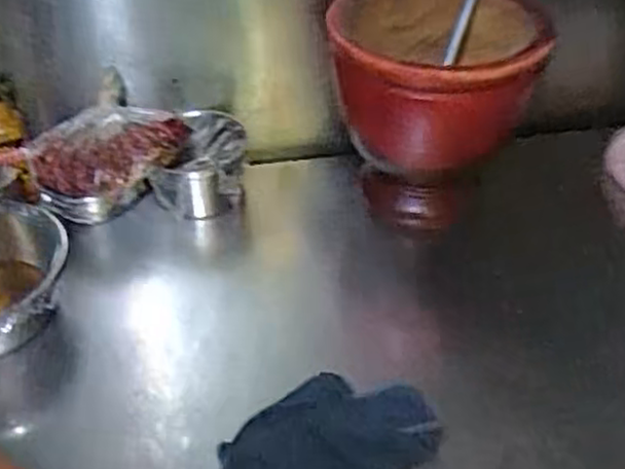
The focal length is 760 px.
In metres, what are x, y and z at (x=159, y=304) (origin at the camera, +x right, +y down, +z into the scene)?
(-0.185, 0.085, 0.925)

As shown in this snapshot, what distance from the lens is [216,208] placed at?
1.018 meters

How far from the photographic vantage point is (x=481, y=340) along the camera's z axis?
874 mm

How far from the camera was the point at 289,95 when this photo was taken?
106.8cm

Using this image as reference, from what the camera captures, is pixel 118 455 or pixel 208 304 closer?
pixel 118 455

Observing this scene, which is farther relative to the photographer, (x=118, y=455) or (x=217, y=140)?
(x=217, y=140)

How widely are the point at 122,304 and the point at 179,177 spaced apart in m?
0.171

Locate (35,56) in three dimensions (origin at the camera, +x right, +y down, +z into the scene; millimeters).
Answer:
(-366, -235, 981)

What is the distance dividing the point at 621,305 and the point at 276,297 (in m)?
0.403

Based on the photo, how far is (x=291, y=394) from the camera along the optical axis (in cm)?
81.4

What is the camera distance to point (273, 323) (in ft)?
2.972

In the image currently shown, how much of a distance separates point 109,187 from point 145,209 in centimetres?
9.6

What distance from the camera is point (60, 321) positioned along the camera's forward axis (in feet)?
3.001

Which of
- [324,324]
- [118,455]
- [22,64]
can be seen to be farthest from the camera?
[22,64]

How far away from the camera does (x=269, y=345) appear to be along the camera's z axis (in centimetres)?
87.5

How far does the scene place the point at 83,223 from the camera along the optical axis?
0.979m

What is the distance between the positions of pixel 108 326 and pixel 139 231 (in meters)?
0.167

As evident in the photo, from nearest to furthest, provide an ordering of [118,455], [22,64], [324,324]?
[118,455] → [324,324] → [22,64]

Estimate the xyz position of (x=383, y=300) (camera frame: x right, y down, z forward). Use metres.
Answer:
(0.085, 0.078, 0.917)

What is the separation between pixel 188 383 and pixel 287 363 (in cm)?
11.0

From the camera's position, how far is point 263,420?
787 millimetres

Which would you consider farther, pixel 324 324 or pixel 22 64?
pixel 22 64

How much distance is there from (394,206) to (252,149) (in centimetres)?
25.0
